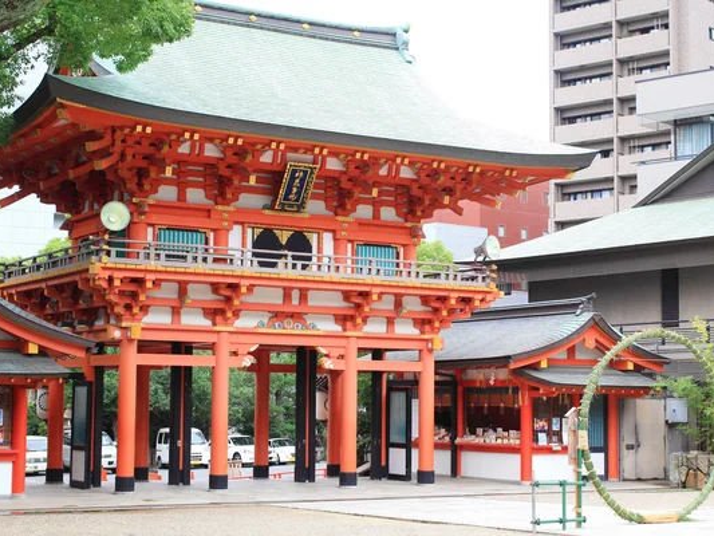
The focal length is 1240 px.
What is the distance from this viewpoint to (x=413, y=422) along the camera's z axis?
37701mm

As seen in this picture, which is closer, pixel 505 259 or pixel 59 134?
pixel 59 134

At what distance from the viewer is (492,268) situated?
32771mm

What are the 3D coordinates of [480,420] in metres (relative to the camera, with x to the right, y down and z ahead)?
(3.50, 4.32, 35.33)

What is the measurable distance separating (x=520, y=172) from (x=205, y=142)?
8446mm

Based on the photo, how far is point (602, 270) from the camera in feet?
135

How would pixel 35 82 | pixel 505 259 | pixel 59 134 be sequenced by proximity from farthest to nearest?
1. pixel 35 82
2. pixel 505 259
3. pixel 59 134

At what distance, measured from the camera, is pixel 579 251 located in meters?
41.3

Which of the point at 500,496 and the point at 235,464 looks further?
the point at 235,464

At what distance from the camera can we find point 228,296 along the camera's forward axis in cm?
2907

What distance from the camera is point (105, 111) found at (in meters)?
26.0

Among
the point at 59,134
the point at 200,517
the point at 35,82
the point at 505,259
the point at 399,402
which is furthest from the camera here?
the point at 35,82

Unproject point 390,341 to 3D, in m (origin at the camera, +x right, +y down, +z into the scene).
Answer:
(0.86, 1.87, 31.94)

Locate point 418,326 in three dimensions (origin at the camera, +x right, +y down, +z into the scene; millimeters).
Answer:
(1612, 1524, 32545)

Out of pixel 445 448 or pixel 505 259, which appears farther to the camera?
pixel 505 259

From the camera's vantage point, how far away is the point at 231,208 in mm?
30056

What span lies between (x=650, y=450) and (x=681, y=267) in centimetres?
703

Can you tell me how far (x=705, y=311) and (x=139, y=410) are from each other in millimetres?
18352

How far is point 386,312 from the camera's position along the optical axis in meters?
31.8

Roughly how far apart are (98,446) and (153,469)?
13399mm

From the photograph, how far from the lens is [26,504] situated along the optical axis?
25.0 m

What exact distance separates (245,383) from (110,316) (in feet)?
76.9

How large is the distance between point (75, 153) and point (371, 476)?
466 inches
